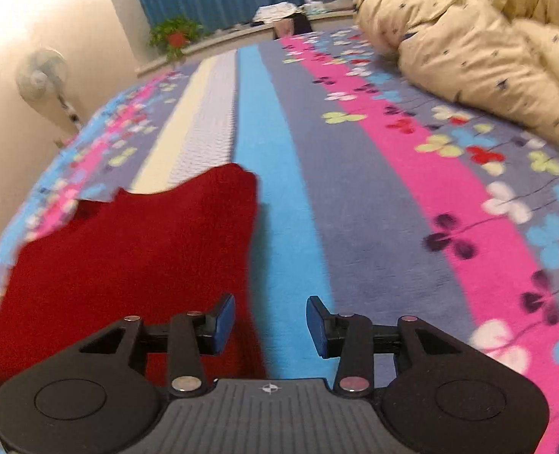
**What depth does the camera see the point at (x=469, y=196) at? Tell me briefly.**
The depth of the point at (x=469, y=196) is 11.8 inches.

**What depth does the camera see the point at (x=134, y=68) at? Tell me briefly.**
The depth of the point at (x=134, y=68) is 66.5 inches.

**What depth does the camera see the point at (x=337, y=329) at? Tell me briefly.**
The depth of the point at (x=337, y=329) is 3.7 inches.

**What depth does the camera see the point at (x=178, y=103) at? Tell me briefly.**
The depth of the point at (x=178, y=103) is 32.6 inches.

**What depth does the camera see the point at (x=270, y=150) at? Tell me briefly.**
The depth of the point at (x=270, y=150) is 18.1 inches.

**What depth does the camera see the point at (x=432, y=77) at? Tell me briefly.**
The depth of the point at (x=432, y=77) is 18.8 inches.

